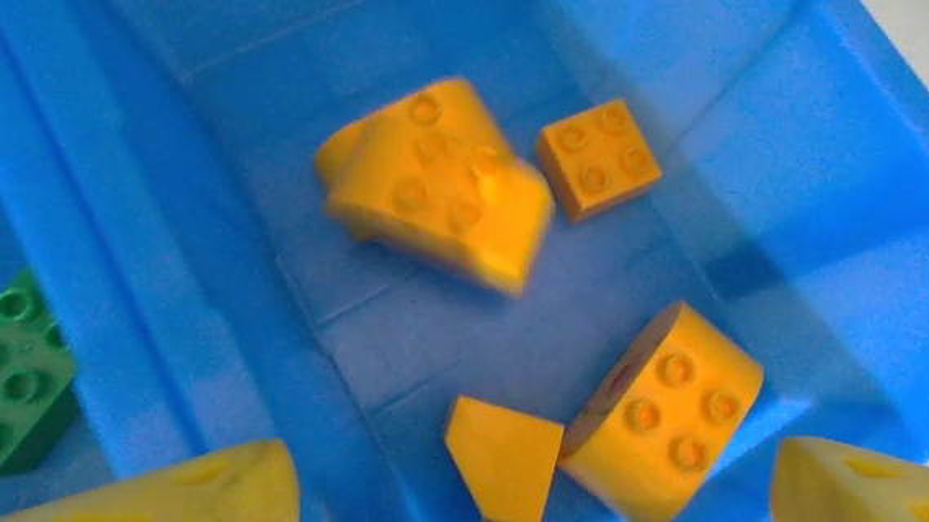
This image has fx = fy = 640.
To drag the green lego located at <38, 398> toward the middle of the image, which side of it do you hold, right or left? right
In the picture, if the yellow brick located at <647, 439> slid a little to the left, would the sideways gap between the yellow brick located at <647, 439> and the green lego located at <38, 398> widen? no
